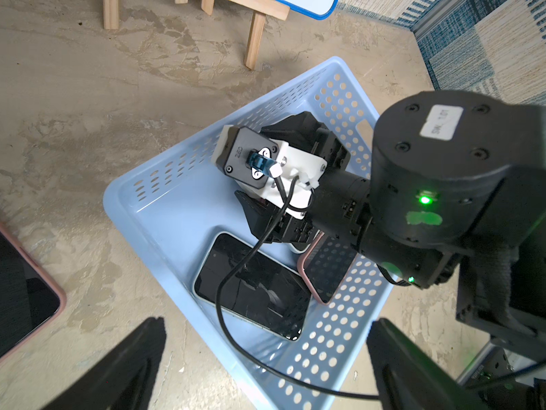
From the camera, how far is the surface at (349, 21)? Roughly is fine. I'd say 0.49 m.
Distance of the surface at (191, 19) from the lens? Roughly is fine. Close to 0.31 m.
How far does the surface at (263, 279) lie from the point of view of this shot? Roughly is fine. 0.27 m, roughly.
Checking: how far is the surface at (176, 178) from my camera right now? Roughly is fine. Close to 0.24 m.
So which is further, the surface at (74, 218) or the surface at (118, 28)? The surface at (118, 28).
